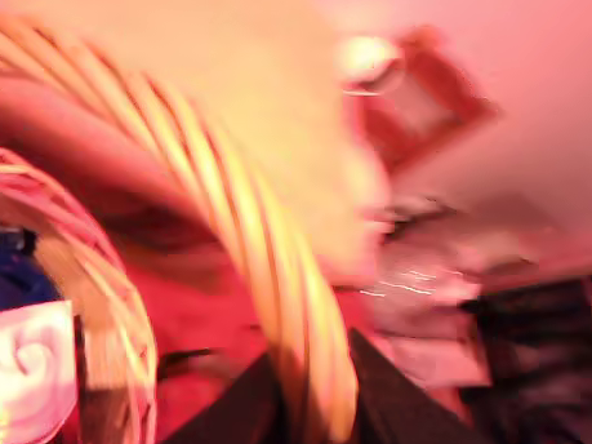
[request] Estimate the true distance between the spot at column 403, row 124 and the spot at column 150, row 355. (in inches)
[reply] The estimated distance from the spot at column 150, row 355 to the spot at column 403, row 124 is 35.3 inches.
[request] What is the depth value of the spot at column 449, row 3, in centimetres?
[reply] Measured from the camera, the spot at column 449, row 3 is 82.3 centimetres away.
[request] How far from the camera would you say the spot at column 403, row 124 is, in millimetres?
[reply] Looking through the camera, the spot at column 403, row 124 is about 1081 millimetres away.
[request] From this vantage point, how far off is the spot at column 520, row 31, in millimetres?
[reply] From the viewpoint of this photo, the spot at column 520, row 31 is 909 millimetres away.
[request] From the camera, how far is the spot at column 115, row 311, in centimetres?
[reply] The range from the camera to the spot at column 115, row 311 is 25.5 centimetres.
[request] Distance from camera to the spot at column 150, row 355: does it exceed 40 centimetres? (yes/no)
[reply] no
